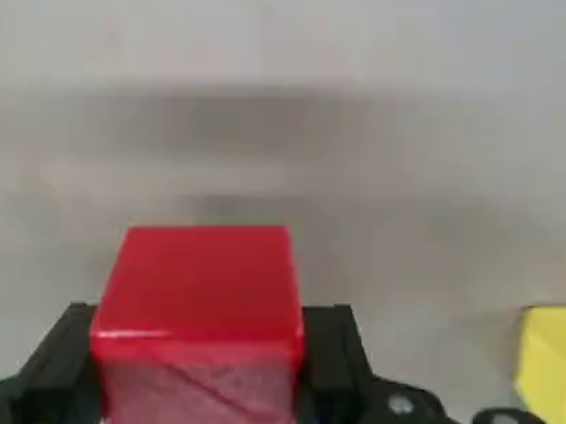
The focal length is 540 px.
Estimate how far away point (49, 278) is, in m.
0.26
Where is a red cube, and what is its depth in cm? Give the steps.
Location: (198, 352)
Endpoints: (93, 350), (302, 350)
Size in pixels = 302 - 93 = 209 px
Physical size ~ 4.5 cm
Distance from the camera = focal length * physical size / size in pixels = 540 * 4.5 / 209 = 11.6 cm
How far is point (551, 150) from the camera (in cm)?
24.2
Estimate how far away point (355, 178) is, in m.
0.25
